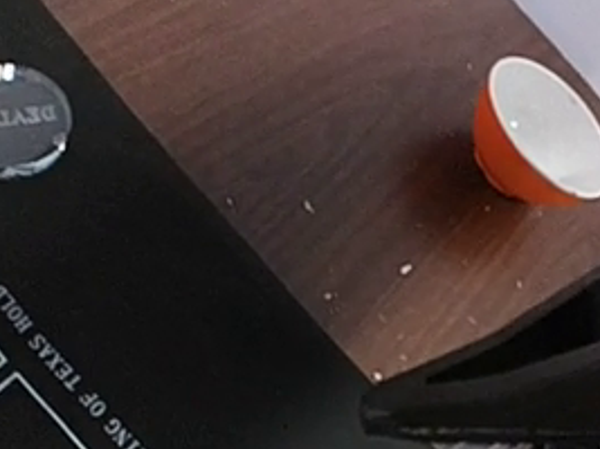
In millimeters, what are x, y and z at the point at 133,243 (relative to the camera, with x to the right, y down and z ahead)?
(-79, 7, 356)

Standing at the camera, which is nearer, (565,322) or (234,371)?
(565,322)

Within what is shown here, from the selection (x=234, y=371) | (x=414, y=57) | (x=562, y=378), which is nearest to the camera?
(x=562, y=378)

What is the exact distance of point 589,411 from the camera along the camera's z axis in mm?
128

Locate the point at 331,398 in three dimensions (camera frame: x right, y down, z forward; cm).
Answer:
(1.5, 8.4, 36.0)

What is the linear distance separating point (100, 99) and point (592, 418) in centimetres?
32.0

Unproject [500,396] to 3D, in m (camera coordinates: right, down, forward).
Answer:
(0.039, 0.033, 0.140)

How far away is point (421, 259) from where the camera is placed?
1.476 feet

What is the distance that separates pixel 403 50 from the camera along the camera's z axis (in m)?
0.55

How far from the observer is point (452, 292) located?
0.45 m

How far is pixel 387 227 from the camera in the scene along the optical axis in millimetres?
449

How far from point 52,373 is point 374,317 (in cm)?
17.9

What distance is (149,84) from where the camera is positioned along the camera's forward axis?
0.42 metres

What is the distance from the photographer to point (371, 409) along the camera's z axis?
0.524ft

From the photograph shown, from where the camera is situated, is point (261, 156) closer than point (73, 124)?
No

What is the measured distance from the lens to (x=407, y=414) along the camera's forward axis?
153 mm

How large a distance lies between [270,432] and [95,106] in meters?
0.19

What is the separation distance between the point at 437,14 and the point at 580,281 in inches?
18.75

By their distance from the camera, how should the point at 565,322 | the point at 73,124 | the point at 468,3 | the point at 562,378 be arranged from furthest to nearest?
the point at 468,3 → the point at 73,124 → the point at 565,322 → the point at 562,378

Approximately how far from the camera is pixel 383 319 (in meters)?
0.41

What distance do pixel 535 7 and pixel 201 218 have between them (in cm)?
51.3

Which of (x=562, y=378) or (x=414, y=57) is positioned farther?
(x=414, y=57)

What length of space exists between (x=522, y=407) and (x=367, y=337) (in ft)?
0.87
